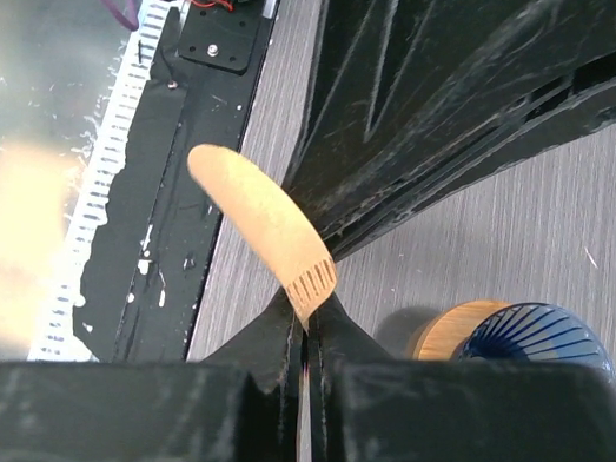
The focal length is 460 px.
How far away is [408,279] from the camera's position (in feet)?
1.454

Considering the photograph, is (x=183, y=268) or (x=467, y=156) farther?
(x=183, y=268)

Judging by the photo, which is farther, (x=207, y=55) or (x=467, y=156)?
(x=207, y=55)

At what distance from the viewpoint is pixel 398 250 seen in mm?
447

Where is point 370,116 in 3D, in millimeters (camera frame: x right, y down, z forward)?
(15, -27, 107)

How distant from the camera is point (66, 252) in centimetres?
41.3

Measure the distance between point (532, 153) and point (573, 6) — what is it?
0.038m

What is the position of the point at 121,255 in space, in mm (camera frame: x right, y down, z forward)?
(-168, 22, 418)

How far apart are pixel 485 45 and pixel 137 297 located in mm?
389

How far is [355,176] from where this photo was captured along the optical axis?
107mm

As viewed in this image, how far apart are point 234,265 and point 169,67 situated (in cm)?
20.4

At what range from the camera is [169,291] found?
1.372 feet

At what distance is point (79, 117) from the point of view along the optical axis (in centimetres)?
43.3

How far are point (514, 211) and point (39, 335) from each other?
0.462 meters

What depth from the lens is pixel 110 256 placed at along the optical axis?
416 mm

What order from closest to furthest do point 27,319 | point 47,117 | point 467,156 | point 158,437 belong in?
point 158,437, point 467,156, point 27,319, point 47,117

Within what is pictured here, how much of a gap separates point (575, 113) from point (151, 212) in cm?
38.8

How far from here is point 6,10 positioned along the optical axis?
17.42 inches

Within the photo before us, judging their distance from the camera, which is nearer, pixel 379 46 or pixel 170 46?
pixel 379 46

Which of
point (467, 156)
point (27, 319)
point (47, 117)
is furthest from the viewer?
point (47, 117)

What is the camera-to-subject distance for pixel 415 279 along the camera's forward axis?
0.444 meters

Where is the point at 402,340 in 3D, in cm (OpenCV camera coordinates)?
(8.9, 10.3, 43.3)

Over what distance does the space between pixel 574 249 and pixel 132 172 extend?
1.458ft
